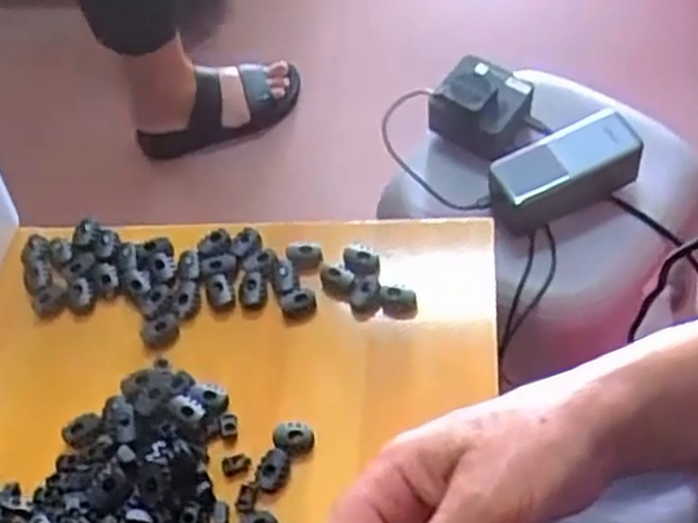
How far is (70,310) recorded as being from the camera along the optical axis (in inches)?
20.81

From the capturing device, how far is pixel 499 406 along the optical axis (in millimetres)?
351

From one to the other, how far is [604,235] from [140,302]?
0.426 meters

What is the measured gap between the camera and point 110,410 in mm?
483

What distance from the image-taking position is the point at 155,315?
51.3 centimetres

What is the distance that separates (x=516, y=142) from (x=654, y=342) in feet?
1.482

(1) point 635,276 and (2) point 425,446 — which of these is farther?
(1) point 635,276

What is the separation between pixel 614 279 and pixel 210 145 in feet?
2.303

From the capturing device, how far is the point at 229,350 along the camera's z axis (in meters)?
0.502

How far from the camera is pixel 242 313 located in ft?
1.673

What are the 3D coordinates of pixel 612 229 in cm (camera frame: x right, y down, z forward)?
(23.5, -2.9, 75.3)

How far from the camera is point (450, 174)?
0.794 meters

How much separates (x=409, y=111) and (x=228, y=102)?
422mm

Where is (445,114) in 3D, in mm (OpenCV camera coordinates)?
(88, -135, 777)

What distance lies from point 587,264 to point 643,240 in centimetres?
5.7

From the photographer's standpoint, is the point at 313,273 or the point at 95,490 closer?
the point at 95,490

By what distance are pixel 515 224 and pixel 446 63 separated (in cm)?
156.9

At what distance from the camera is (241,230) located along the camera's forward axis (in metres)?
0.533

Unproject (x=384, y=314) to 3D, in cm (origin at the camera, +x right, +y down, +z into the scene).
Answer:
(2.1, 3.1, 50.0)

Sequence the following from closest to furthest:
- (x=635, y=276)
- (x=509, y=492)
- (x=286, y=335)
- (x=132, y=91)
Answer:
1. (x=509, y=492)
2. (x=286, y=335)
3. (x=635, y=276)
4. (x=132, y=91)

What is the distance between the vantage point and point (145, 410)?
0.470 m

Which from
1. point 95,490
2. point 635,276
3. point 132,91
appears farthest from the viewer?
point 132,91

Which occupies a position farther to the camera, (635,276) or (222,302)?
(635,276)
